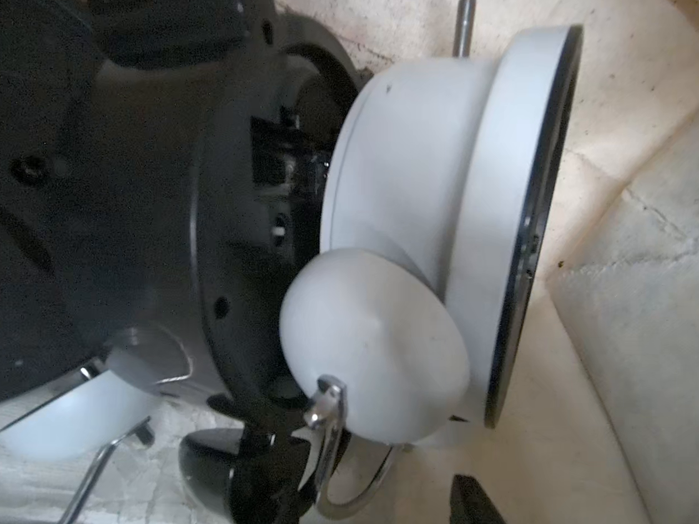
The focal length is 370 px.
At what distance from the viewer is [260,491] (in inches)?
3.54

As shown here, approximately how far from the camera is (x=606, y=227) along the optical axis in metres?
0.169

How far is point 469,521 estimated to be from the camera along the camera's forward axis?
72 mm

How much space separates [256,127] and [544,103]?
0.060m

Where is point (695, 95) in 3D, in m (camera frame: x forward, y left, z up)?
(0.147, -0.144, 0.065)

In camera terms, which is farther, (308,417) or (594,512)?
(594,512)

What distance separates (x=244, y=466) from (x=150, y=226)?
0.174 feet

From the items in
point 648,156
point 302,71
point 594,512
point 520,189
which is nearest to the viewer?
point 520,189

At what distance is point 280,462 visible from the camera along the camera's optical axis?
95 millimetres

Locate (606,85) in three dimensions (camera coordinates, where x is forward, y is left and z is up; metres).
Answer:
(0.152, -0.109, 0.069)

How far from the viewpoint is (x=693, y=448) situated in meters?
0.108

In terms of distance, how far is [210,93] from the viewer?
0.069m

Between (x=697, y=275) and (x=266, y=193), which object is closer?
(x=266, y=193)

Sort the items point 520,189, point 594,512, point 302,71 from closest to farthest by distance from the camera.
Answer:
point 520,189
point 302,71
point 594,512

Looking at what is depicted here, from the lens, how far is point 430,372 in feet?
0.255

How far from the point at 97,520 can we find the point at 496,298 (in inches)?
6.13

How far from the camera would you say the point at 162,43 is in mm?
78

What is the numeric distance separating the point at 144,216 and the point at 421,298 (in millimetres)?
55

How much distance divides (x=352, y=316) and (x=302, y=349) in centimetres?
1.4

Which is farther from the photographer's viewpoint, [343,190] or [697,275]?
[697,275]

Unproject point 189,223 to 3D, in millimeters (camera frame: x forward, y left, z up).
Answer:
(67, 27, 6)

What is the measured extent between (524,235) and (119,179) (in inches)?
3.09

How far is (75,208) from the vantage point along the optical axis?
78 millimetres
